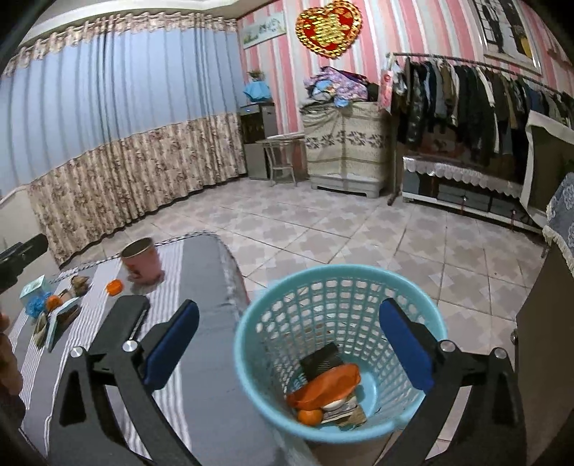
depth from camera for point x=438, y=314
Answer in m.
0.21 meters.

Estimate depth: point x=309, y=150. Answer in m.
2.05 meters.

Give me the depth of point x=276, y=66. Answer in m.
2.22 meters.

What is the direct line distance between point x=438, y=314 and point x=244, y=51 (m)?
3.57 meters.

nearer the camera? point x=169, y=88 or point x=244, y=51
Point x=169, y=88.

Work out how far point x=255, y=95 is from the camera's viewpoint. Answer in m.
2.36 meters.

